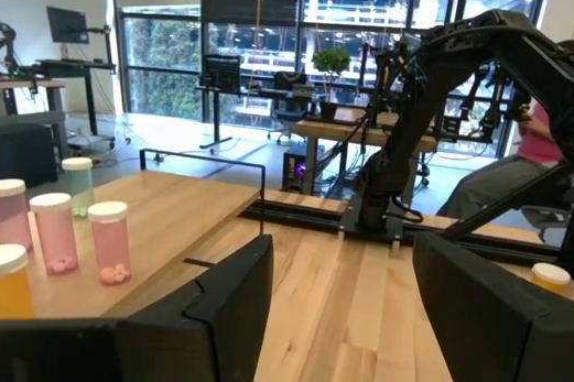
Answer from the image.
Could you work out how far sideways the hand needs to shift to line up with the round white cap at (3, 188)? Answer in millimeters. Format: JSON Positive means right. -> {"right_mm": -264}
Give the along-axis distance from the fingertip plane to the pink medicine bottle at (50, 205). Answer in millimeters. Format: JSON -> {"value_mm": 152}
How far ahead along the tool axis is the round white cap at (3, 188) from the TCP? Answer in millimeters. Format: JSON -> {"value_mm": 176}
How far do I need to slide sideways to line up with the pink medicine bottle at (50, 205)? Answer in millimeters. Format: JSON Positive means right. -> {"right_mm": -209}
